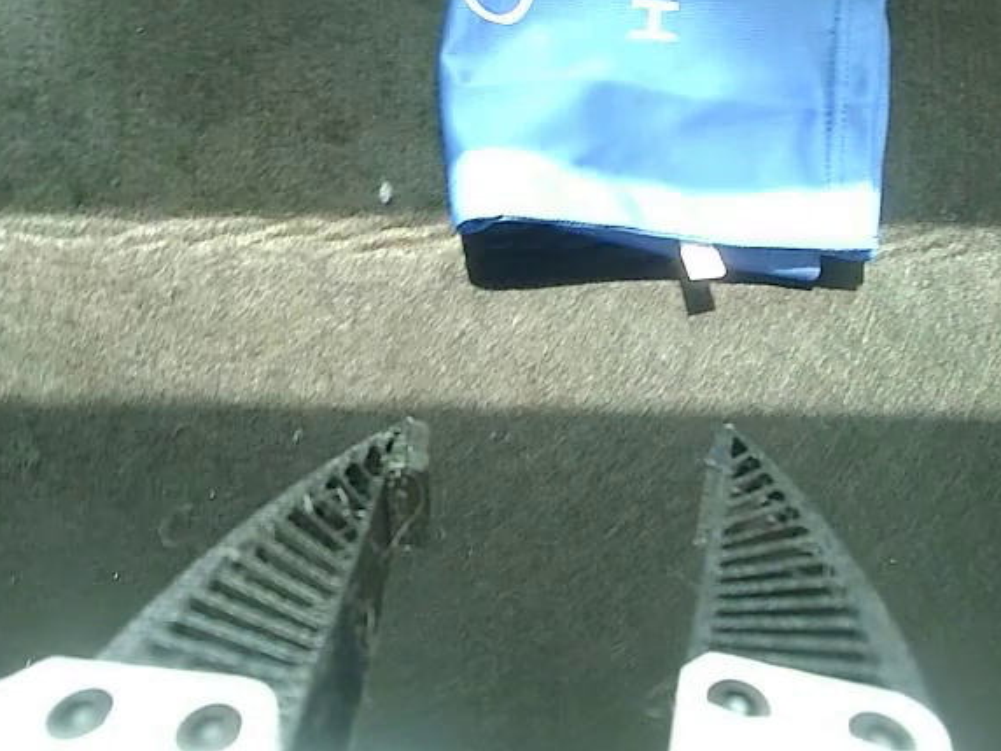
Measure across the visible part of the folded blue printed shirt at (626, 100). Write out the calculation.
True span ≈ 18.7 cm
Endpoints: (438, 100), (888, 100)
Apparent span = 888 − 438 = 450 px
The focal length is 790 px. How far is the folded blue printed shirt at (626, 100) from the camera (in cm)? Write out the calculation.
Distance from the camera = focal length × true span ÷ apparent span = 790 × 18.7 ÷ 450 = 32.8 cm
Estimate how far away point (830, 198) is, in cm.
32.2
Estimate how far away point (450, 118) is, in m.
0.306
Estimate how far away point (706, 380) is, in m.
0.331
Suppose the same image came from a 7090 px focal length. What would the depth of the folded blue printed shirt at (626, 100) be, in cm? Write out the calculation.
Distance from the camera = focal length × true span ÷ apparent span = 7090 × 18.7 ÷ 450 = 294.6 cm
